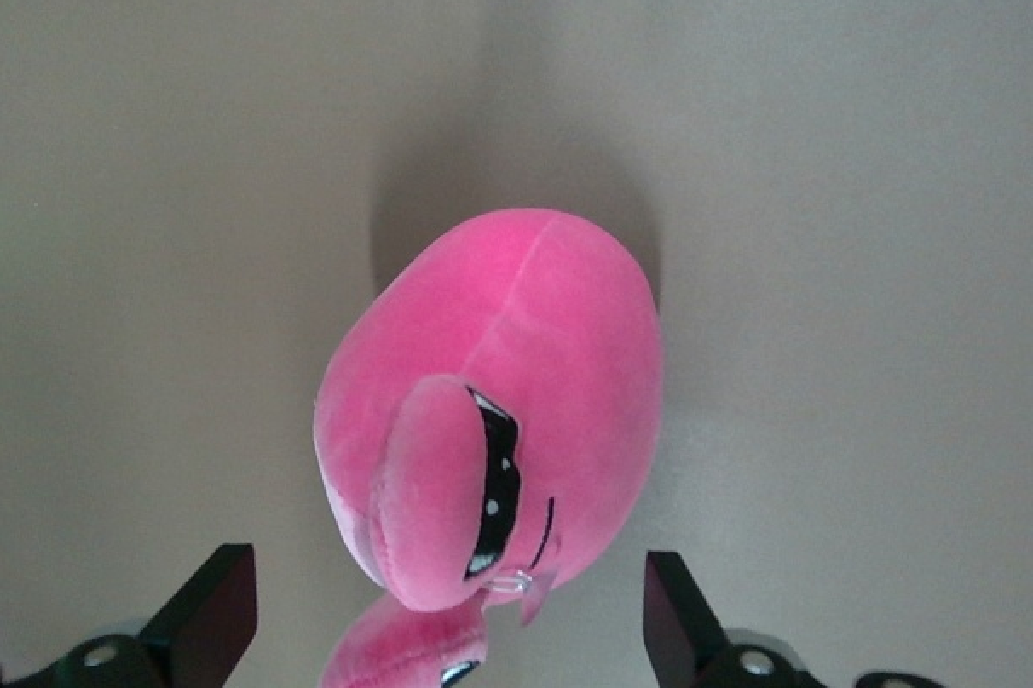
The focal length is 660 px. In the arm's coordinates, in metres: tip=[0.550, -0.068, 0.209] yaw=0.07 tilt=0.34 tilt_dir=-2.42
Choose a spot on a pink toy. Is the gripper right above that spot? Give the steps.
Pink toy: at (549, 445)
Where the gripper would land: (462, 566)
Offset right in the picture: about 0.012 m
Offset up in the picture: about 0.007 m
Picture right, in the arm's axes = (cos(yaw), sin(yaw)) = (cos(0.07), sin(0.07)) = (0.998, 0.070)
Picture up, in the arm's axes = (-sin(yaw), cos(yaw)) = (-0.070, 0.998)
Move = offset right * picture right + offset up * picture up = 0.012 * (0.998, 0.070) + 0.007 * (-0.070, 0.998) = (0.011, 0.008) m
Goal = tip + move = (0.550, -0.068) + (0.011, 0.008) = (0.561, -0.060) m
Distance to move = sqrt(0.011^2 + 0.008^2) = 0.014 m
Lined up (within 0.02 m)? 0.014 < 0.02, so yes
